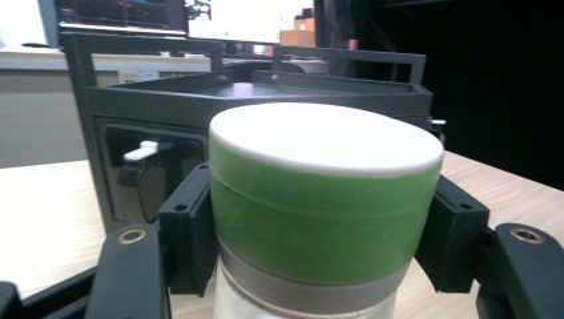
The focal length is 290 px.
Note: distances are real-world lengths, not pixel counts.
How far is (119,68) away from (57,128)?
38.8 cm

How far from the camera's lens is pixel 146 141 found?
0.629ft

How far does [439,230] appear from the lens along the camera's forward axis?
74mm

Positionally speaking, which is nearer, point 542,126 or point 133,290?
point 133,290

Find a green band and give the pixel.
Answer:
[323, 200]

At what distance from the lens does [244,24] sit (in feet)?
5.911

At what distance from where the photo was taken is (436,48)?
53.34 inches

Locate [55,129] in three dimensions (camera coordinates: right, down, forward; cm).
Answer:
(-103.7, -13.9, 131.0)

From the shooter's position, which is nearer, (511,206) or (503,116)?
(511,206)

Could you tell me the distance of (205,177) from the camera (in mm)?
91

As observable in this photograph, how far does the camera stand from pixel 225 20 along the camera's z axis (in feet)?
5.747

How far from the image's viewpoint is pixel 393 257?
0.065 m

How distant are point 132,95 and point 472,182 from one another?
466 millimetres

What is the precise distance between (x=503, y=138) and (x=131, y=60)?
166.4 centimetres

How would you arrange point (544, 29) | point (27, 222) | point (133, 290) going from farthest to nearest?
point (544, 29) → point (27, 222) → point (133, 290)

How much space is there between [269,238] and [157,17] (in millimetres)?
1887

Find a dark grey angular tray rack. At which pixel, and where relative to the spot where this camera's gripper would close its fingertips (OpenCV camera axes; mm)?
(165,105), offset (-83, -42, 68)

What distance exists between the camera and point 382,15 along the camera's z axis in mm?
1508

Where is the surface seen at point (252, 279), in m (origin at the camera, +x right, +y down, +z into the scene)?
(-0.007, 0.029, 0.069)
